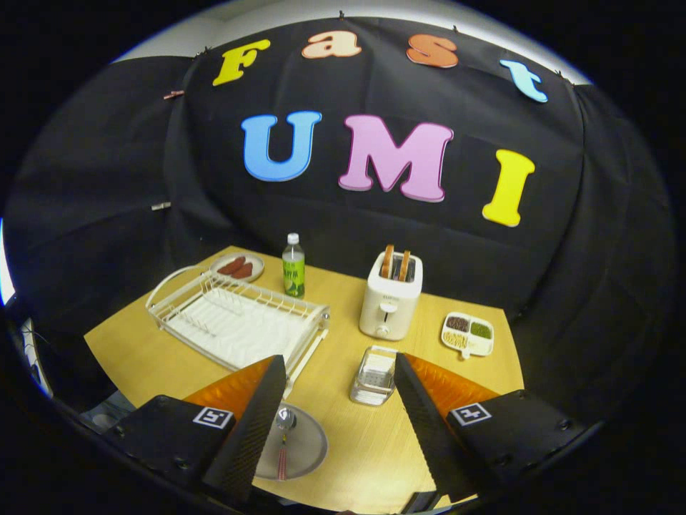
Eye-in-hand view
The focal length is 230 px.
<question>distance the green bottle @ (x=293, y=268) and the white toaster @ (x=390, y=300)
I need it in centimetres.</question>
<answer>Approx. 27.6 centimetres</answer>
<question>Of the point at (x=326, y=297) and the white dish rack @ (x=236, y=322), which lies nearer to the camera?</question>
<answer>The white dish rack @ (x=236, y=322)</answer>
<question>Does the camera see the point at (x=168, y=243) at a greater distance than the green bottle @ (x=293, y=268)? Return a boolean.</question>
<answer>True</answer>
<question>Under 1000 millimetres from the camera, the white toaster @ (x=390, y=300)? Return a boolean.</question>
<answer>True</answer>
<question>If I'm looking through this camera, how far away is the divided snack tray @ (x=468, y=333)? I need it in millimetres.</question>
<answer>Approx. 497 millimetres</answer>
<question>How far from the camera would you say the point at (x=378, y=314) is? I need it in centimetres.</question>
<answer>Approx. 48.9 centimetres</answer>
